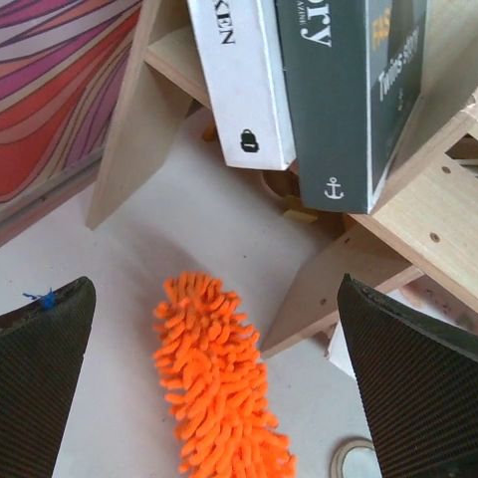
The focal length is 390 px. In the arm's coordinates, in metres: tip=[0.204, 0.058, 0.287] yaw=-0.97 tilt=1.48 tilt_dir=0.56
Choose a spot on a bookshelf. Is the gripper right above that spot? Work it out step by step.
Bookshelf: at (437, 224)
Where the gripper would land: (96, 413)
Gap right in the image ≈ 0.195 m
Gap up in the image ≈ 0.104 m
Image right, in the arm's axes = (cos(yaw), sin(yaw)) = (cos(-0.97), sin(-0.97)) = (0.565, -0.825)
Image up, in the arm's axes = (-sin(yaw), cos(yaw)) = (0.825, 0.565)
Move = gap right × image right + gap up × image up = 0.195 × (0.565, -0.825) + 0.104 × (0.825, 0.565) = (0.196, -0.102) m
Target = tip + move = (0.204, 0.058) + (0.196, -0.102) = (0.400, -0.044) m
Length of the move = √(0.196² + (-0.102)²) = 0.221 m
Lined up (within 0.02 m)? 0.221 ≥ 0.02, so no
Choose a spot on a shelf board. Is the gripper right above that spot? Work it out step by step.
Shelf board: at (172, 55)
Where the gripper would land: (96, 413)
Gap right in the image ≈ -0.021 m, ignoring height (the point only appears right of the landing spot because of the viewpoint)
Gap up in the image ≈ 0.180 m
Image right, in the arm's axes = (cos(yaw), sin(yaw)) = (cos(-0.97), sin(-0.97)) = (0.565, -0.825)
Image up, in the arm's axes = (-sin(yaw), cos(yaw)) = (0.825, 0.565)
Move = gap right × image right + gap up × image up = -0.021 × (0.565, -0.825) + 0.180 × (0.825, 0.565) = (0.137, 0.119) m
Target = tip + move = (0.204, 0.058) + (0.137, 0.119) = (0.341, 0.177) m
Length of the move = √(0.137² + 0.119²) = 0.181 m
Lined up (within 0.02 m)? 0.181 ≥ 0.02, so no
